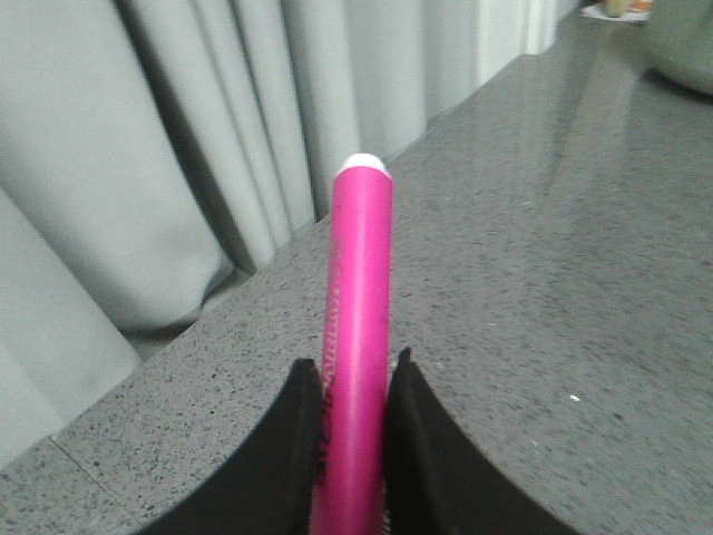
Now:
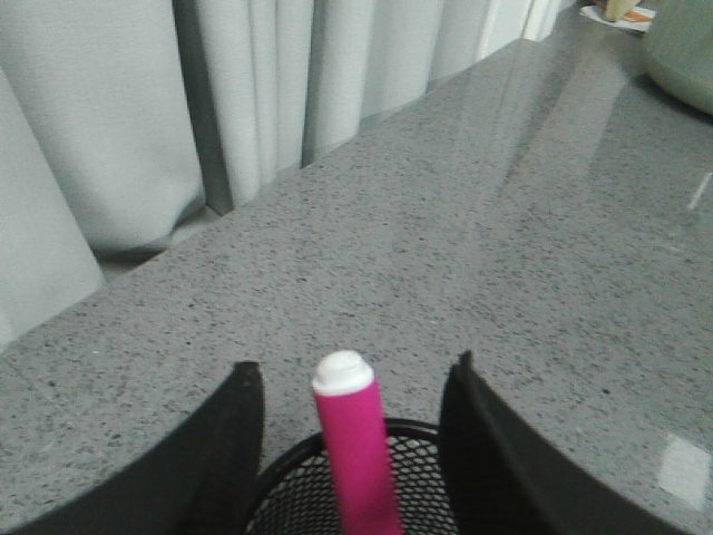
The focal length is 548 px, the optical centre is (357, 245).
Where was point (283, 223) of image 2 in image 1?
[295, 283]
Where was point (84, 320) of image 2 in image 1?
[122, 401]
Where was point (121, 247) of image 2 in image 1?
[155, 327]
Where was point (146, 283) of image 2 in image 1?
[173, 360]
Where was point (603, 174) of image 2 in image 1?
[611, 183]
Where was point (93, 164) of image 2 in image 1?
[118, 259]
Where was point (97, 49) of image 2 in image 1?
[104, 164]
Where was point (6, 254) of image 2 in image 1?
[47, 355]
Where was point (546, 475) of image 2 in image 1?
on the gripper
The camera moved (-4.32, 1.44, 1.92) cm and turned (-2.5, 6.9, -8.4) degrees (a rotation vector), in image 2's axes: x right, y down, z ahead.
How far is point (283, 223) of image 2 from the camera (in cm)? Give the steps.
In image 1: (295, 283)
Lens distortion: small
With the camera's turn undone = (295, 283) rotated by (2.5, -6.9, 8.4) degrees = (224, 245)
Shift in x = 224 − 283 = -59 px
Pixels from centre = 224 − 357 = -133 px
Depth = (focal length × move right − pixels from centre × move ahead) ÷ shift = (548 × (-4.32) − (-133) × 1.92) ÷ (-59) = (-2367.36 − (-255.36)) ÷ (-59) = -2112 ÷ (-59) = 35.8 cm
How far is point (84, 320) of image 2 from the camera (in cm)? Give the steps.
In image 1: (122, 401)
Lens distortion: small
With the camera's turn undone = (122, 401) rotated by (2.5, -6.9, 8.4) degrees = (22, 342)
Shift in x = 22 − 84 = -62 px
Pixels from centre = 22 − 357 = -335 px
Depth = (focal length × move right − pixels from centre × move ahead) ÷ shift = (548 × (-4.32) − (-335) × 1.92) ÷ (-62) = (-2367.36 − (-643.2)) ÷ (-62) = -1724.16 ÷ (-62) = 27.8 cm
